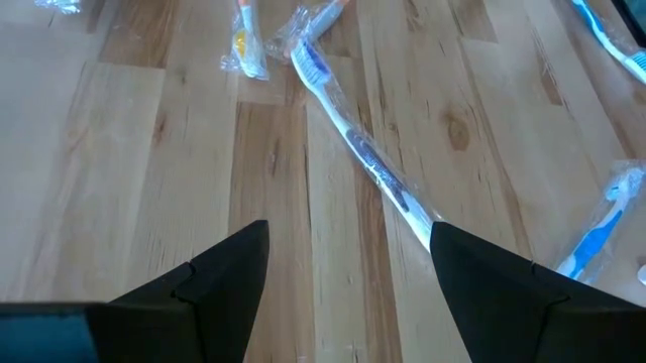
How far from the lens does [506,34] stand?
0.977 feet

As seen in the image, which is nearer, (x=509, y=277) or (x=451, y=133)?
(x=509, y=277)

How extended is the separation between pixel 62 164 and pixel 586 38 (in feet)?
1.47

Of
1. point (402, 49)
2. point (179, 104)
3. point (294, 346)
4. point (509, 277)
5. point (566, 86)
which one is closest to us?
point (509, 277)

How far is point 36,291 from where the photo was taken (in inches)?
5.52

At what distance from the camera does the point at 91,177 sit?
0.17m

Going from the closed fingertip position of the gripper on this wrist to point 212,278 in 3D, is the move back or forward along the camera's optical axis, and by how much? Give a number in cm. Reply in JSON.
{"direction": "back", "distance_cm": 4.2}

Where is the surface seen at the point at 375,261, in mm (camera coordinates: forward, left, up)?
(180, -28, -43)

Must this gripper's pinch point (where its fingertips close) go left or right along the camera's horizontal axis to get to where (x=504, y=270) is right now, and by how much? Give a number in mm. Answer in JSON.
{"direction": "right", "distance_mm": 29}

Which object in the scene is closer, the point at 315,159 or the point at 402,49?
the point at 315,159

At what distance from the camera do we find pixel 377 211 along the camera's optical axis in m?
0.19

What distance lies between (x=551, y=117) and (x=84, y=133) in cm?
32.7

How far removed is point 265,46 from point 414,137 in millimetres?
120

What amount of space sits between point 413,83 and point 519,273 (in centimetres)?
20.1

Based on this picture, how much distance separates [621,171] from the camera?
0.26 metres

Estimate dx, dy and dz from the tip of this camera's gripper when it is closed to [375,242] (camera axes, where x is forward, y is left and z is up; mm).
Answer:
(75, -19, -14)

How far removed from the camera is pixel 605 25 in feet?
1.09

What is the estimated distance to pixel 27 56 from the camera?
0.18 meters

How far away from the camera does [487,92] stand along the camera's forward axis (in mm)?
258

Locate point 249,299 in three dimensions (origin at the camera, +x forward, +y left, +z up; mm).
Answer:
(81, 19, -29)

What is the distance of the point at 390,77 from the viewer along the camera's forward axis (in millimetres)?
241

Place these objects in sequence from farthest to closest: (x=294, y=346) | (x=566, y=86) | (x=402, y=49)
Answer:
(x=566, y=86) → (x=402, y=49) → (x=294, y=346)

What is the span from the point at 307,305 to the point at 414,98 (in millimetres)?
162

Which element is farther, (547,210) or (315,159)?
(547,210)

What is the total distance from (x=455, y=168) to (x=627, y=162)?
16.1 centimetres

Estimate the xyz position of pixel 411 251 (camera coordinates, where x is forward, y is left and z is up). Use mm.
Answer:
(187, -49, -38)

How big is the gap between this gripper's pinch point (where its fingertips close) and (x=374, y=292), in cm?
7.6
